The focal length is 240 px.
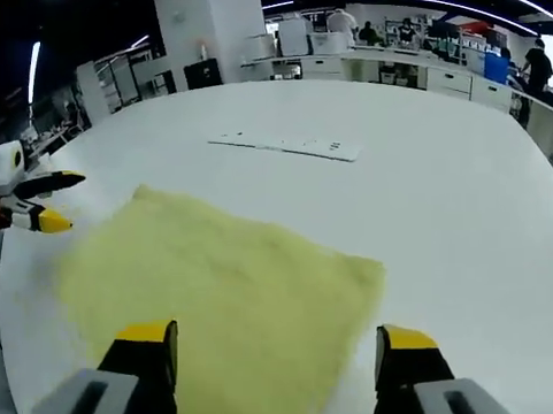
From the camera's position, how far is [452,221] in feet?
0.72

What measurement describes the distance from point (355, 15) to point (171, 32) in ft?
13.65

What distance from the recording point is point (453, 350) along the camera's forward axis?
0.12 metres

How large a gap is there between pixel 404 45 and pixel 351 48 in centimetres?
307.0

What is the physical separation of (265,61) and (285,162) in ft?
7.76

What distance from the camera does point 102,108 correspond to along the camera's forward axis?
4357mm

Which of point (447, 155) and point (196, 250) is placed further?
point (447, 155)

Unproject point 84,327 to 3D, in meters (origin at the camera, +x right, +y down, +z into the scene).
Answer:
(-0.198, 0.124, 0.169)

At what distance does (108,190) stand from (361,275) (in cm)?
47.6

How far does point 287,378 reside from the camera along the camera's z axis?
0.13 metres

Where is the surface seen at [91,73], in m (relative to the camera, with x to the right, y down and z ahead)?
(-4.346, -3.203, 3.817)

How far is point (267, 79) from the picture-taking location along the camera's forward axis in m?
2.78

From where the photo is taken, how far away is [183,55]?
2.52 m

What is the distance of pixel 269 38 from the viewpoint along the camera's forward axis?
217.0cm

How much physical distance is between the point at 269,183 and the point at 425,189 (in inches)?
8.18

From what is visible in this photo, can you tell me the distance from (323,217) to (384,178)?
10.9 centimetres

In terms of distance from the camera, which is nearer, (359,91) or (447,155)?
(447,155)

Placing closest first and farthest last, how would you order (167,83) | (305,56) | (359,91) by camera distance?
1. (359,91)
2. (305,56)
3. (167,83)

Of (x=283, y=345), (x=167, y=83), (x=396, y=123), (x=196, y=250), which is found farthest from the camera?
(x=167, y=83)

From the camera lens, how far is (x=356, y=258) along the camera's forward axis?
20.6cm

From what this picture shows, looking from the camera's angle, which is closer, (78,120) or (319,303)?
(319,303)

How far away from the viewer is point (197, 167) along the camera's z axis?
40.0 cm

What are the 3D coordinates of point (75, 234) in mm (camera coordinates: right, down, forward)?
(-339, 44, 304)
